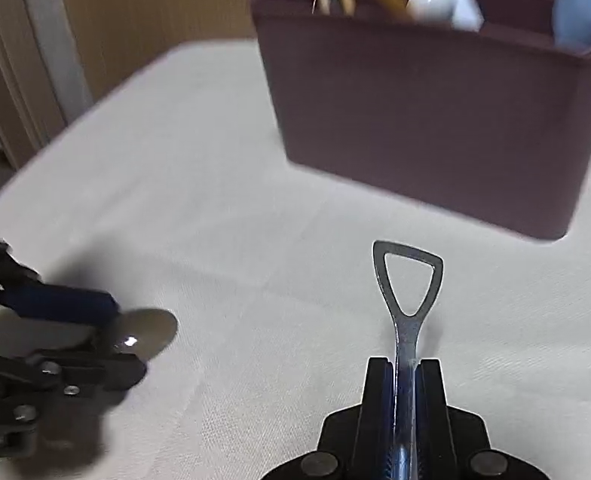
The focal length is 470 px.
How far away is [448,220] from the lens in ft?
0.753

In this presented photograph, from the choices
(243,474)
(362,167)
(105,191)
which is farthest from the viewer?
(105,191)

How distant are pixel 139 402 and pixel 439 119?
0.184 meters

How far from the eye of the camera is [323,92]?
23.2 centimetres

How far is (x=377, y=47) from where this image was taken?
0.628 feet

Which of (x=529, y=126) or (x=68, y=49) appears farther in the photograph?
(x=68, y=49)

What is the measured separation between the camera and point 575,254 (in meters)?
0.196

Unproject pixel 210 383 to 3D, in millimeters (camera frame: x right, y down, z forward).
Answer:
(-38, 60, 189)

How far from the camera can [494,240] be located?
0.701 ft

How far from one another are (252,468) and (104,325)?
0.110 m

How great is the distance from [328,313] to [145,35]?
49.7cm

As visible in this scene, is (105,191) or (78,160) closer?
(105,191)

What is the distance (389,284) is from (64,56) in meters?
0.644

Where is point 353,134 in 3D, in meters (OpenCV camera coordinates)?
(0.030, -0.056, 0.239)

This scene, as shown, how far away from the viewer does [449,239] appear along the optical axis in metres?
0.221

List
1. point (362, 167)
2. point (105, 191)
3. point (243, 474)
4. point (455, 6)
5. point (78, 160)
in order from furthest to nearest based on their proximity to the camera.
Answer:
point (78, 160), point (105, 191), point (362, 167), point (455, 6), point (243, 474)

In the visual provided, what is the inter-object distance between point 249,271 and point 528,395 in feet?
0.464

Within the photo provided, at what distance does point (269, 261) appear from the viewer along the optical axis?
0.233m

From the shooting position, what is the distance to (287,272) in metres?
0.226

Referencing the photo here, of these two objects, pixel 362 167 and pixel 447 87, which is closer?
pixel 447 87

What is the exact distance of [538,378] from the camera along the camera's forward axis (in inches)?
6.21

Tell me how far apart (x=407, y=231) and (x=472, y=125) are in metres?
0.065

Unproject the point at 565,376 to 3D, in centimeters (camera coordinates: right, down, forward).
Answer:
(10.4, 5.5, 15.5)
